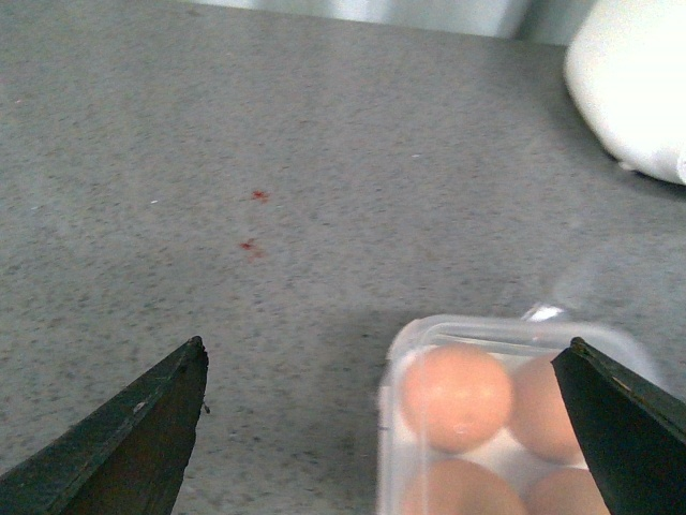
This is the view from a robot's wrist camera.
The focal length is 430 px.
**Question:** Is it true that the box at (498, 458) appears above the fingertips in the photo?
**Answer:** No.

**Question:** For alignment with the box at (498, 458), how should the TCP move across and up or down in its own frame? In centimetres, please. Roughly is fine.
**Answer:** Right 5 cm, down 7 cm.

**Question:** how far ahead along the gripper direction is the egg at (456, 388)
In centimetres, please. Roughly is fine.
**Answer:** 3 cm.

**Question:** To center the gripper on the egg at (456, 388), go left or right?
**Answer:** Right.

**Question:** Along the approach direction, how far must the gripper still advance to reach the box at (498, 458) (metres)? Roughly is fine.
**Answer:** 0.02 m.

